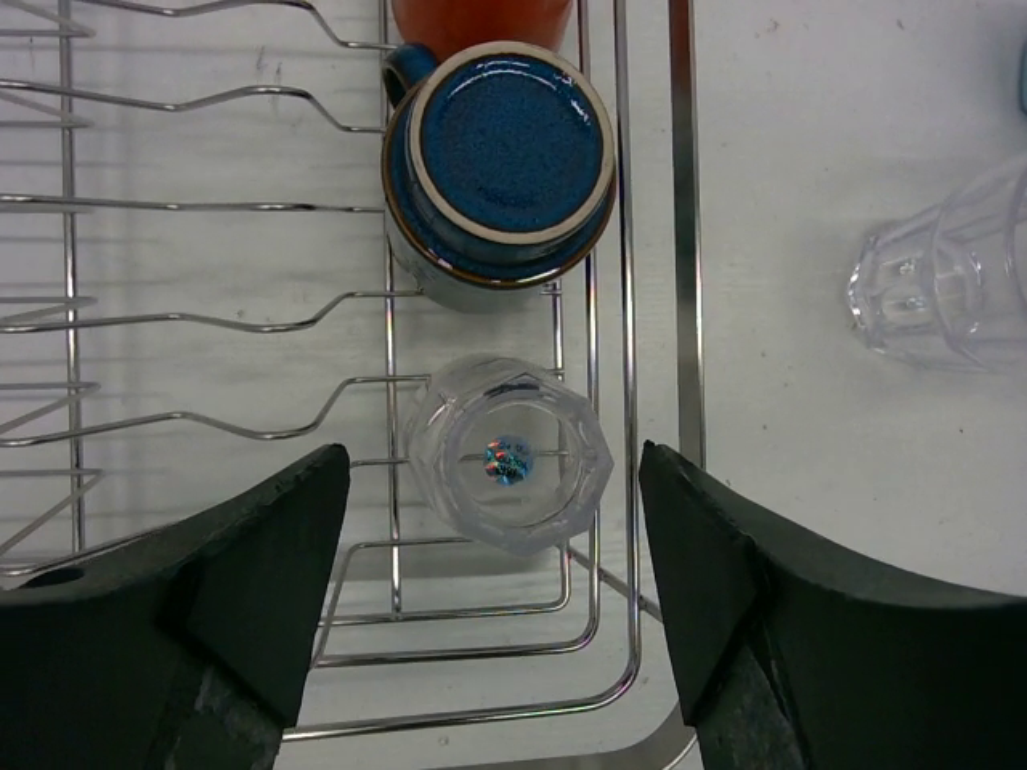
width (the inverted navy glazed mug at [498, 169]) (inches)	2
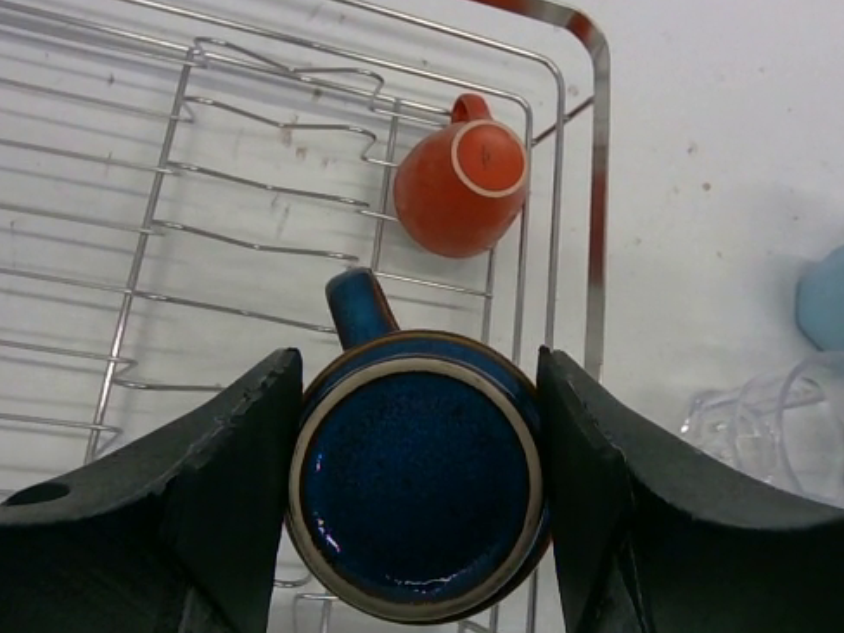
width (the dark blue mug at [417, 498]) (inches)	2
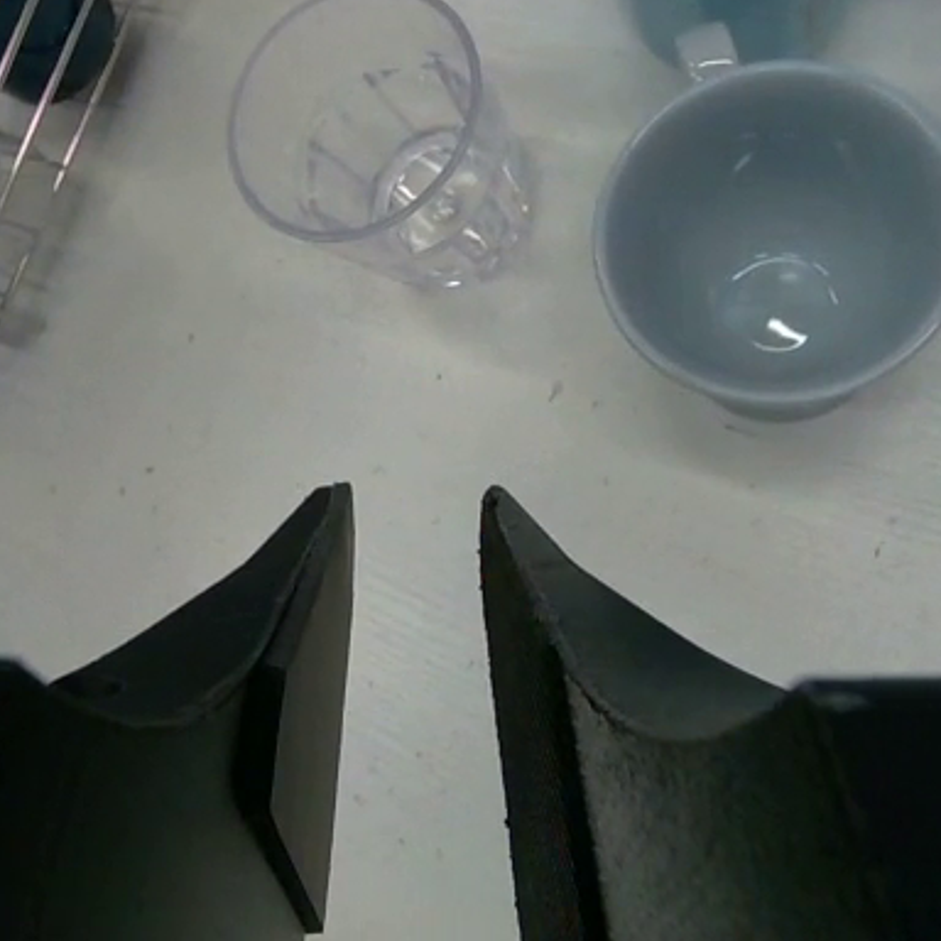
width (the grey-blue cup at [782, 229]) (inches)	3
